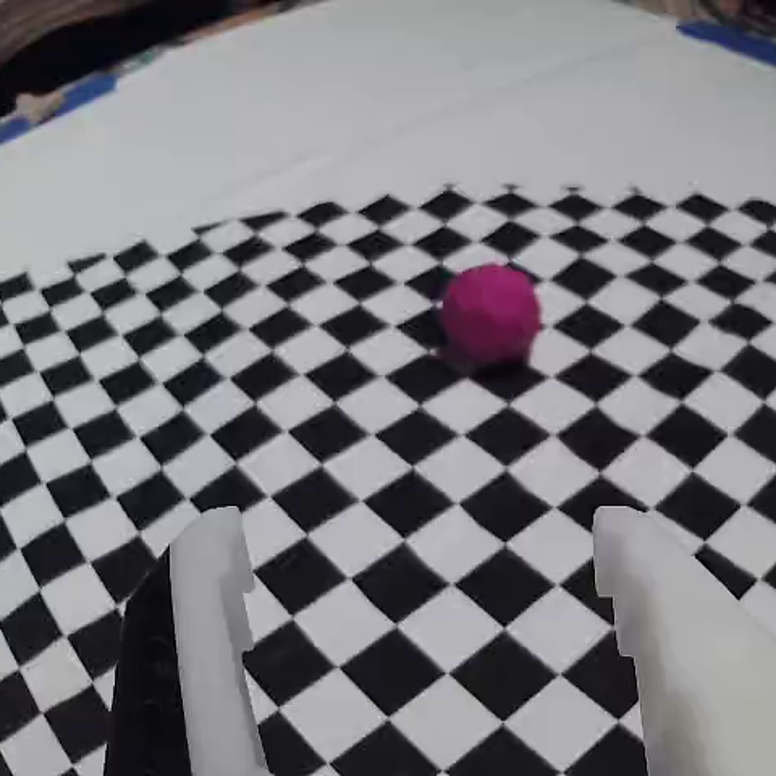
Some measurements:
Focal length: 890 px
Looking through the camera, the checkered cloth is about 29.9 cm away.
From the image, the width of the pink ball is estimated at 3.3 cm.
